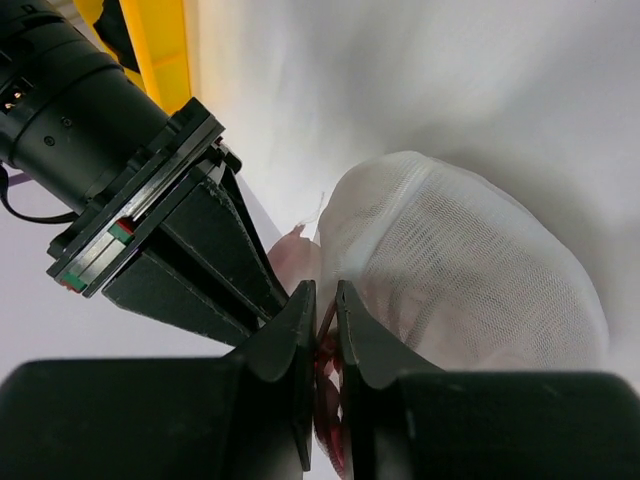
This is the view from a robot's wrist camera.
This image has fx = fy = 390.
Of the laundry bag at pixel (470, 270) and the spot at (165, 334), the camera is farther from the spot at (165, 334).
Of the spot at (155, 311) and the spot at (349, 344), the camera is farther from the spot at (155, 311).
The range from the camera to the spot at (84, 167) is one hundred forty millimetres.
